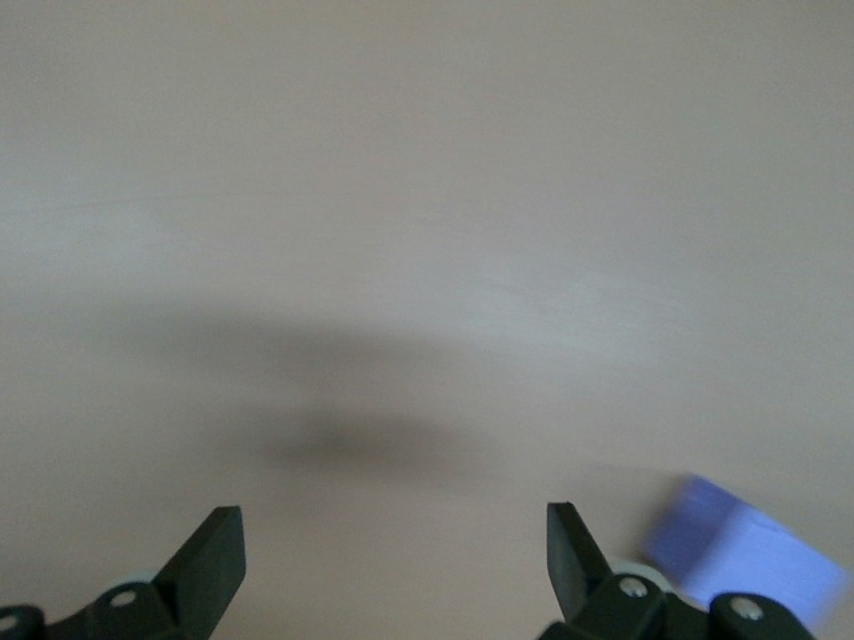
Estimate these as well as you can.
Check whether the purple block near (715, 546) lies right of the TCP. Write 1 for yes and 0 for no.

1

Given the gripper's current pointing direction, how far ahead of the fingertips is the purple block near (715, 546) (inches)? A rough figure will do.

4

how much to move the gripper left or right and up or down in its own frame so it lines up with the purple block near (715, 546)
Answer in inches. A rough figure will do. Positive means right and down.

(7, 3)

